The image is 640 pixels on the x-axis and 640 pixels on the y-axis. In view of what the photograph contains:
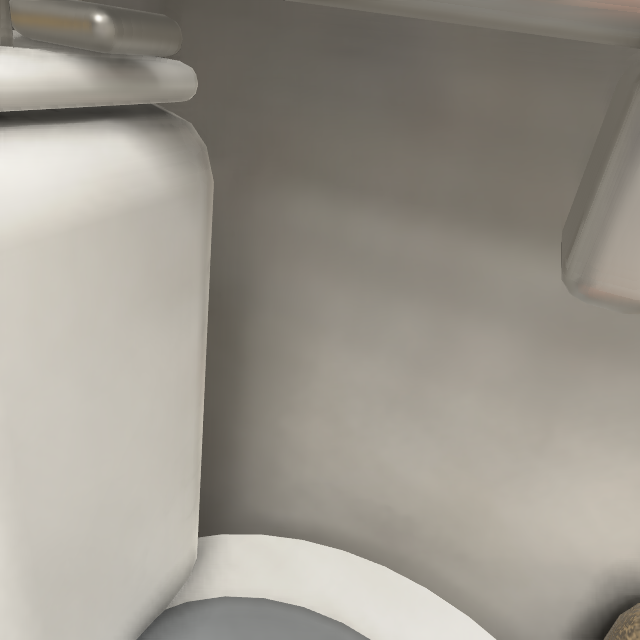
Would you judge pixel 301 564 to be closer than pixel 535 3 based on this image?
No

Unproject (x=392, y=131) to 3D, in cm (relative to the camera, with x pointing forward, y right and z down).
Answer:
(52.1, 7.2, -18.8)

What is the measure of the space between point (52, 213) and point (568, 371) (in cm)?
49.9

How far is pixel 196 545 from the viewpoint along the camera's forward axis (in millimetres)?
548

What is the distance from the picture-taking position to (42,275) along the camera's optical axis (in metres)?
0.249

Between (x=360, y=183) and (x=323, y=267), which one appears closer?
(x=360, y=183)

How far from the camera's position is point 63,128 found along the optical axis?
0.264 meters

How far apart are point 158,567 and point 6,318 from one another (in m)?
0.317

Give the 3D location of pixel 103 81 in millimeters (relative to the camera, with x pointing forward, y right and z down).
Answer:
(274, -114, -125)

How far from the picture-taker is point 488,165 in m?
0.499

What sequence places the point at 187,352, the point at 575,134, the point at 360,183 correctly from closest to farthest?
the point at 187,352
the point at 575,134
the point at 360,183

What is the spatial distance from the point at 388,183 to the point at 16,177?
0.382 meters

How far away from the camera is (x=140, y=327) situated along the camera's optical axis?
0.334 metres

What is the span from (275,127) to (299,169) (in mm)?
51

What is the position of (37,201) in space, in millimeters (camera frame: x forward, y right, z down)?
(240, -130, -54)

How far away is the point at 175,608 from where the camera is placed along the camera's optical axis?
507mm

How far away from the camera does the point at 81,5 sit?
29.4cm

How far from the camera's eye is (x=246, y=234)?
0.634 m

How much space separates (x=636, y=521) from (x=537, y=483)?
0.107 metres

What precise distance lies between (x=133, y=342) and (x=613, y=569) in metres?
0.613

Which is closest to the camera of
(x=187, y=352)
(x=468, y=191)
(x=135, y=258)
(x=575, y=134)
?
(x=135, y=258)

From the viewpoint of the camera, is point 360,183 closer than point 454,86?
No

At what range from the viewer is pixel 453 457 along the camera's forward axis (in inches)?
25.29
